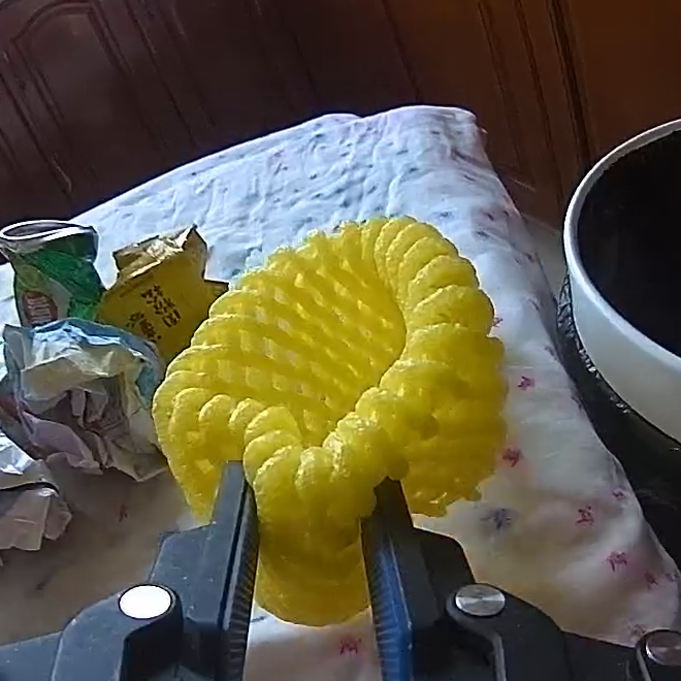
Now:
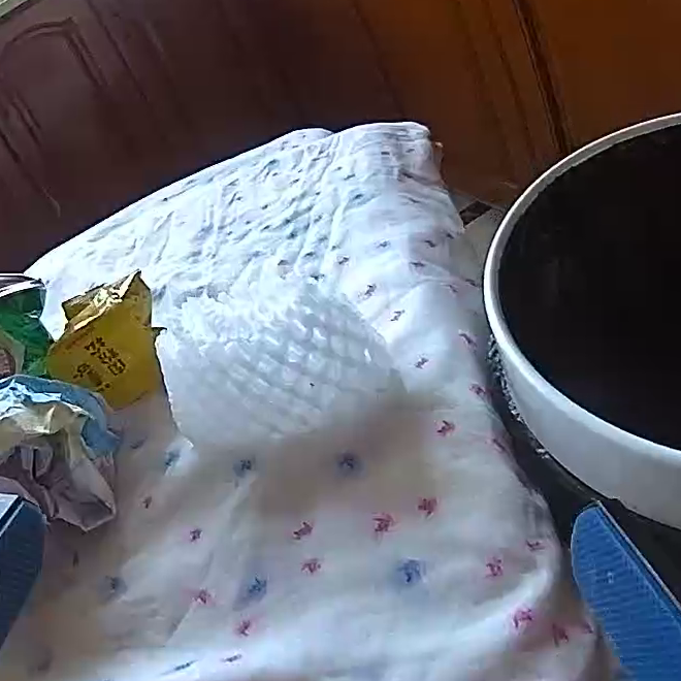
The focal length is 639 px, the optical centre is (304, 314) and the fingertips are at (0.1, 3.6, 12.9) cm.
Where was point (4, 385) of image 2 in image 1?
[56, 327]
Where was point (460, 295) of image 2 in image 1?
[523, 266]
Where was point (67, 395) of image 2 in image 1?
[124, 340]
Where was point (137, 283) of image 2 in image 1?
[194, 236]
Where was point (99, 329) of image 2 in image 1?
[157, 277]
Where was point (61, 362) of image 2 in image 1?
[114, 309]
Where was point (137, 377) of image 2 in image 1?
[190, 330]
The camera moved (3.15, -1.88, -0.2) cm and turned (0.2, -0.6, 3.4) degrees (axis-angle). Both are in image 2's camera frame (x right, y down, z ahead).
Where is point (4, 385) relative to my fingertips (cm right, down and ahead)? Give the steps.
Match in image 1: (56, 327)
Lens distortion: too large to triangulate
Depth ≈ 25.9 cm
Right of the camera ≈ -13.2 cm
Down from the camera ≈ 3.1 cm
Offset = (right, down, depth) − fingertips = (-13.2, 3.1, 25.9) − (0.1, 3.6, 12.9) = (-13.3, -0.5, 13.0) cm
Would the fingertips close on that exact spot? no
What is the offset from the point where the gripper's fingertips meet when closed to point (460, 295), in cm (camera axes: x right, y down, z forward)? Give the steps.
Match in image 1: (523, 266)
Lens distortion: too large to triangulate
Depth ≈ 28.1 cm
Right of the camera = (x − centre x) × depth / focal length = (460 − 304) × 28.1 / 639 = 6.9 cm
Down from the camera = (y − centre y) × depth / focal length = (295 − 314) × 28.1 / 639 = -0.8 cm
Offset = (right, down, depth) − fingertips = (6.9, -0.8, 28.1) − (0.1, 3.6, 12.9) = (6.8, -4.4, 15.2) cm
Would the fingertips close on that exact spot? no
